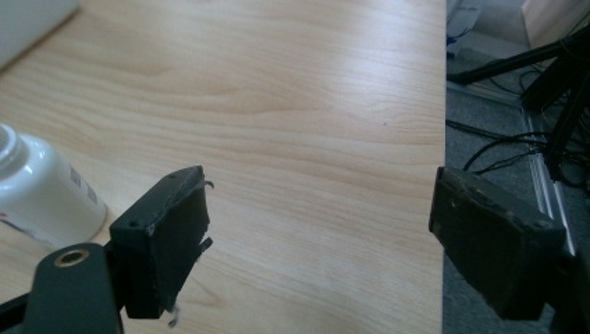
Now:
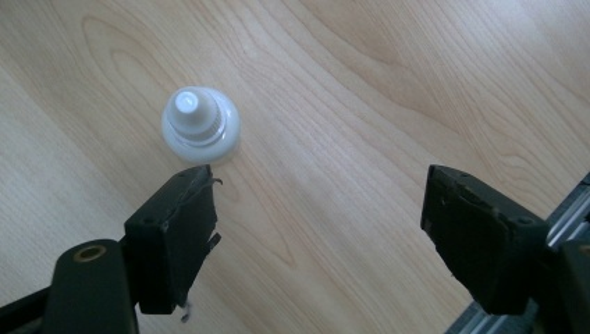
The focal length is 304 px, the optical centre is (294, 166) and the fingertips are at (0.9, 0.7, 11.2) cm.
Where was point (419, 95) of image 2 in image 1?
[266, 99]
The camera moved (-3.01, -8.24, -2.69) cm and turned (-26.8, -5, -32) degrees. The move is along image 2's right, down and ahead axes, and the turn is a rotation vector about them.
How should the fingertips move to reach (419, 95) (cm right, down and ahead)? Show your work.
In image 1: (266, 99)
Lens distortion: small
Without the rotation = (266, 99) rotated by (26.8, 5, 32) degrees = (384, -72)
Disparity in y = -72 - 95 = -167 px
Pixels from centre = -72 - 166 = -238 px
Depth = (focal length × move down - pixels from centre × move ahead) / disparity = (304 × (-8.24) - (-238) × (-2.69)) / (-167) = (-2504.96 - 640.22) / (-167) = -3145.18 / (-167) = 18.8 cm
Right of the camera = (x - centre x) × depth / focal length = (419 - 294) × 18.8 / 304 = 7.7 cm
Down from the camera = (y - centre y) × depth / focal length = (95 - 166) × 18.8 / 304 = -4.4 cm
From the fingertips = (right, down, depth) - fingertips = (7.7, -4.4, 18.8) - (0.9, 0.7, 11.2) = (6.8, -5.1, 7.6) cm
Between the fingers? no
